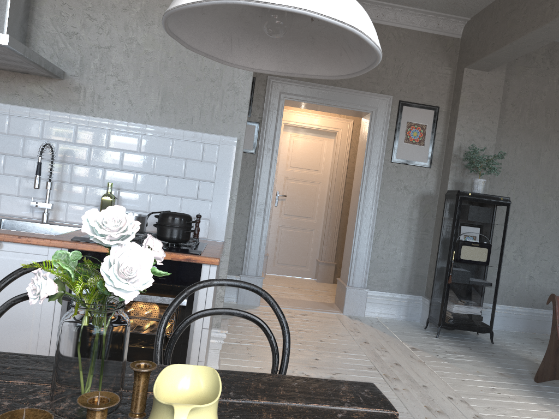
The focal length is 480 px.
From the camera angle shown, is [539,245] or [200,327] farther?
[539,245]

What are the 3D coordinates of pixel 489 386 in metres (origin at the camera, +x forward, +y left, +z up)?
(3.55, -1.39, -1.30)

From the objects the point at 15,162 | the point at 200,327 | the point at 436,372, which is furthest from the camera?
the point at 436,372

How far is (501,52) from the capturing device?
4.47 m

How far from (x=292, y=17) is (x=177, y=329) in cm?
93

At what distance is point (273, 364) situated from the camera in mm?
1454

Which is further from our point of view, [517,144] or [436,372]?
[517,144]

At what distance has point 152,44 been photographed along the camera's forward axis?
300 centimetres

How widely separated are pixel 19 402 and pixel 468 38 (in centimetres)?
523

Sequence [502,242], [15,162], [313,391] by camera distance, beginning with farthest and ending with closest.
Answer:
[502,242]
[15,162]
[313,391]

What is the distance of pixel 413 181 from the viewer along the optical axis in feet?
17.3

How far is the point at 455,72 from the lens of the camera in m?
5.29

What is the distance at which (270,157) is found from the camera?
5063mm

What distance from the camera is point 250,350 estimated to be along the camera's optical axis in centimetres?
365

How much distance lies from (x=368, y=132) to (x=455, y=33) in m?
1.45

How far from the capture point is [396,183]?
207 inches

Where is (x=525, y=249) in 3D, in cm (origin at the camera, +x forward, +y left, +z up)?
(549, -256, -45)

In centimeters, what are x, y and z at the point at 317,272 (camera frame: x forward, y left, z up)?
(704, -25, -92)

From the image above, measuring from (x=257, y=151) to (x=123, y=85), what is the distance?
2.18 m

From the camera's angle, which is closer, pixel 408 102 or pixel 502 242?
pixel 502 242

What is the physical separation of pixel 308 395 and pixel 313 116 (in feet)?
19.8

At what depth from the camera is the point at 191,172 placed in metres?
3.02

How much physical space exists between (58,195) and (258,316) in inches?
91.7
